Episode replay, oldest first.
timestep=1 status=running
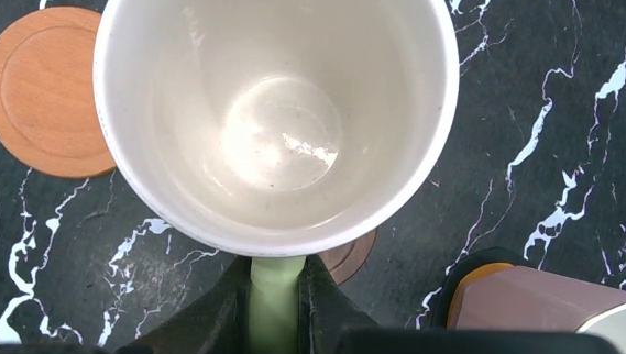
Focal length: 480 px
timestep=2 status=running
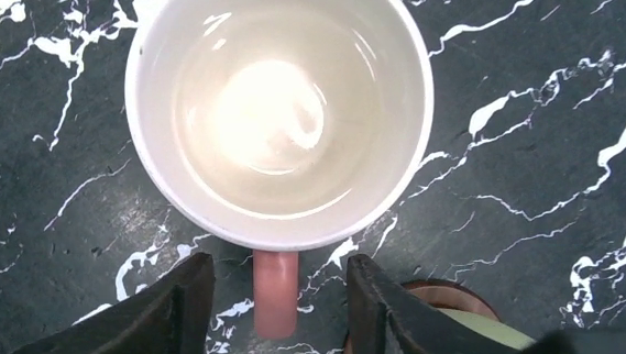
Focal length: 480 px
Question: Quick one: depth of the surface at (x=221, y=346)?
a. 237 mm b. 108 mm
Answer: a

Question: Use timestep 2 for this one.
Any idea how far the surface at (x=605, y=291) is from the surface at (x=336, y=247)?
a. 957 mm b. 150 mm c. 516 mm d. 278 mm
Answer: b

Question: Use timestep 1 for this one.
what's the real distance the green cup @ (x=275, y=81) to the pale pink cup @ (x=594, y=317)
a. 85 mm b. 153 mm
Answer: b

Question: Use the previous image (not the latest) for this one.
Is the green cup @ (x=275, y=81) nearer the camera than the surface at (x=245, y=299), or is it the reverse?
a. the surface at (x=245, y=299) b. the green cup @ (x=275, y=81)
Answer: a

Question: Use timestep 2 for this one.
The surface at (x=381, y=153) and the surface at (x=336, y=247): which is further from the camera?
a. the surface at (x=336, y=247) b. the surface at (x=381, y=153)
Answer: a

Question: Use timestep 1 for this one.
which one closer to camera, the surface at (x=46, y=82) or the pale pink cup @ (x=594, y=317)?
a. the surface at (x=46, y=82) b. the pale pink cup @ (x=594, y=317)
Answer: b

